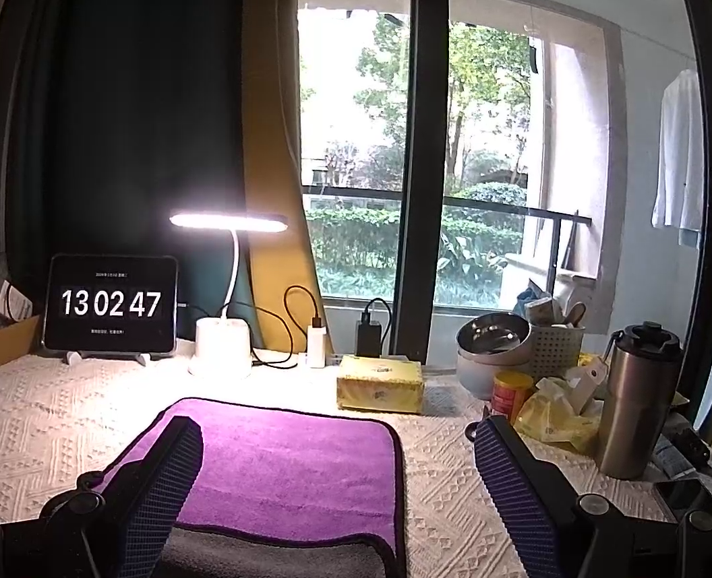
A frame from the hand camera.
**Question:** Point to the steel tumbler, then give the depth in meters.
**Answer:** (x=637, y=405), 0.36 metres

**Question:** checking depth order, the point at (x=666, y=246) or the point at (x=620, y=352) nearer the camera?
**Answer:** The point at (x=620, y=352)

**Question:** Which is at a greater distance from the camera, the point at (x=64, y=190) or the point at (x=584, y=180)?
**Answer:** The point at (x=584, y=180)

